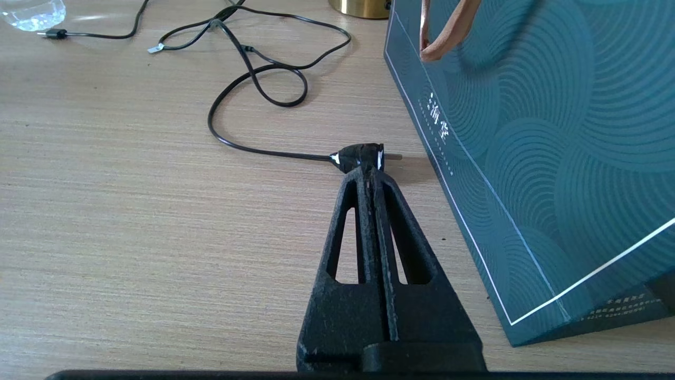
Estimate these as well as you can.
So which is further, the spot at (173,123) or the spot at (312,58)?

the spot at (312,58)

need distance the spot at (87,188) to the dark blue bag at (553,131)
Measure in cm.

roughly 32.3 cm

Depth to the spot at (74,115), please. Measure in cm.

roughly 32.1 cm

